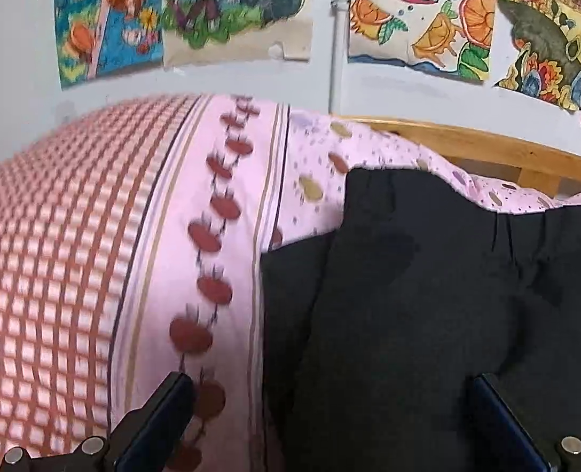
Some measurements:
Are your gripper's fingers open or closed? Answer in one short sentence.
The gripper's fingers are open, with a wide gap between them.
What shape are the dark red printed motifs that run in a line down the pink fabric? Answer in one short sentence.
They are rounded, roughly oval shapes.
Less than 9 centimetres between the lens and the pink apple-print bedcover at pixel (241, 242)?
No.
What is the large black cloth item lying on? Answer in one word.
Bedcover
